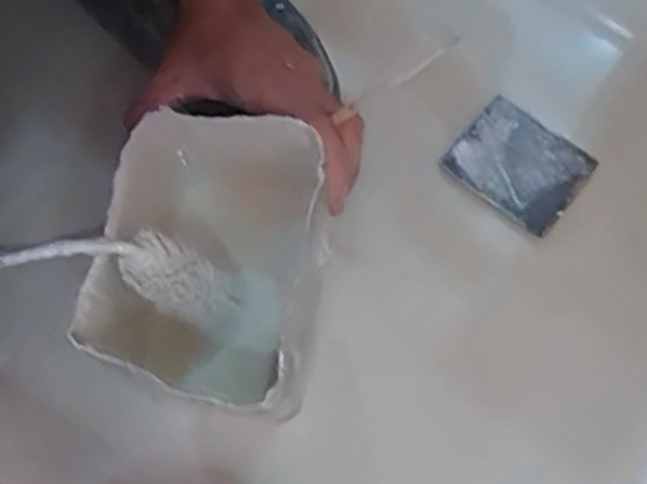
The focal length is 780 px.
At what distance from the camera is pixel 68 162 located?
23.67 inches

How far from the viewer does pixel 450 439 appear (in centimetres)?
56.3

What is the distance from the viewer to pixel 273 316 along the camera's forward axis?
0.53 metres

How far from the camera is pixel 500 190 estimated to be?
547 millimetres

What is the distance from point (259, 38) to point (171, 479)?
288 millimetres

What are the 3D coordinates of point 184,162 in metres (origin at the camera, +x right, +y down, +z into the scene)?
(-0.086, -0.049, 0.485)

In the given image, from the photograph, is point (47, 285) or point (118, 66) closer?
point (47, 285)

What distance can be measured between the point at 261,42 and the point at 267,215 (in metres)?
0.12

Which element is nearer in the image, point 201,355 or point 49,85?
point 201,355

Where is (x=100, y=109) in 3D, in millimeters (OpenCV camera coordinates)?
(-173, -103, 611)

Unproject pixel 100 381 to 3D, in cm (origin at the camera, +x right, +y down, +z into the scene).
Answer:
(-15.2, 9.5, 53.6)

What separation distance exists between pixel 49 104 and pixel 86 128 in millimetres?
32

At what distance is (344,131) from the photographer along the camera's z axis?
46.0 centimetres

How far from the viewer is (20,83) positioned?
59.6 cm

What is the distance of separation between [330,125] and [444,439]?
250mm

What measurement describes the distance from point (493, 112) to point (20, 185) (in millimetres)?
353

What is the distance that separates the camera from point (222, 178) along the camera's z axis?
53.8 centimetres

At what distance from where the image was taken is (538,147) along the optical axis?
555 millimetres

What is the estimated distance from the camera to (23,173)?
588 millimetres

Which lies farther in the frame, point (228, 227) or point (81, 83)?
point (81, 83)

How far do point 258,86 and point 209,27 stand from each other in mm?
52
